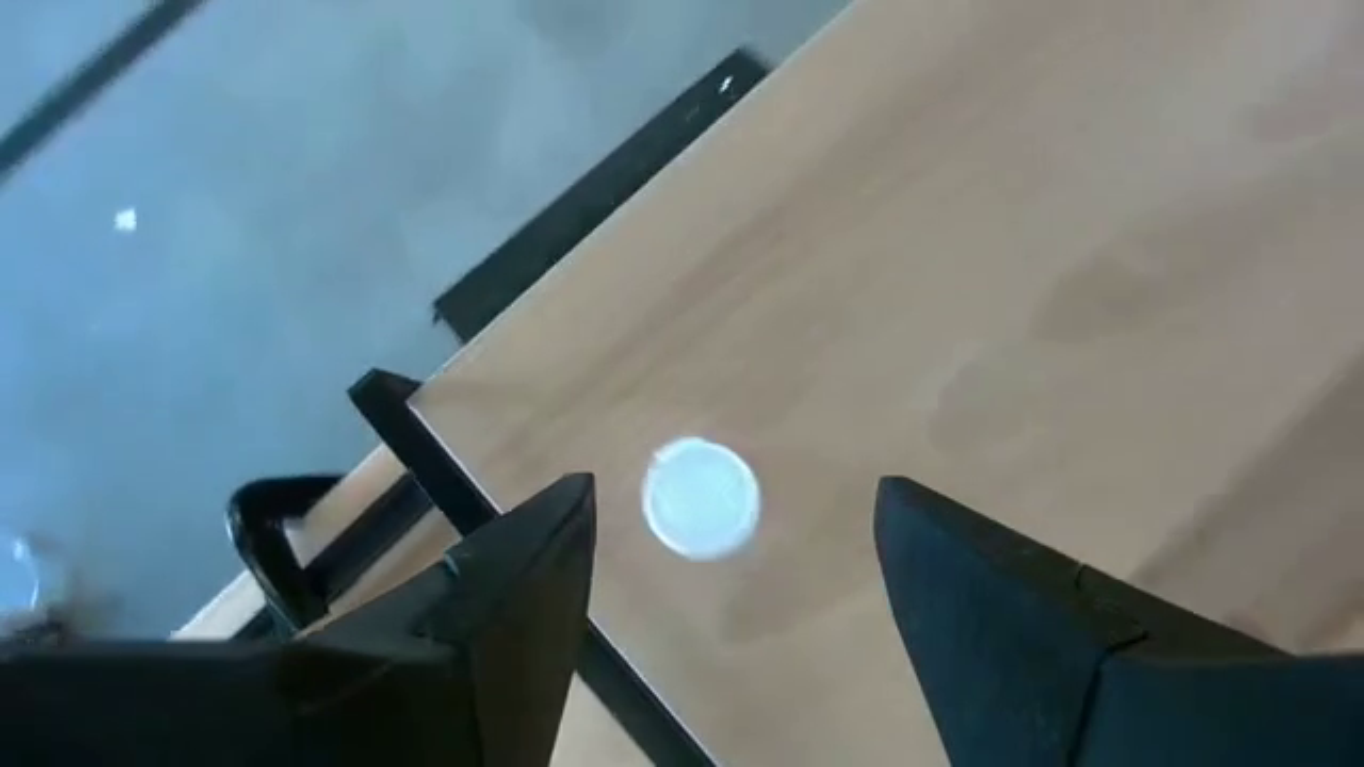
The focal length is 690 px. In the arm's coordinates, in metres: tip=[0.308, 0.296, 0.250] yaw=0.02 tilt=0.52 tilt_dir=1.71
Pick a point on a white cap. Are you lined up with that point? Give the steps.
White cap: pixel (704, 501)
Going straight down, the gripper lands at: (745, 506)
Gap right in the picture ≈ -0.013 m
Gap up in the picture ≈ 0.001 m
Picture right, in the arm's axes = (cos(yaw), sin(yaw)) = (cos(0.02), sin(0.02)) = (1.000, 0.020)
Picture up, in the arm's axes = (-sin(yaw), cos(yaw)) = (-0.020, 1.000)
Move = gap right × picture right + gap up × picture up = -0.013 × (1.000, 0.020) + 0.001 × (-0.020, 1.000) = (-0.013, 0.001) m
Goal = tip + move = (0.308, 0.296) + (-0.013, 0.001) = (0.295, 0.297) m
Length of the move = √((-0.013)² + 0.001²) = 0.013 m
Lined up (within 0.02 m)? 0.013 < 0.02, so yes
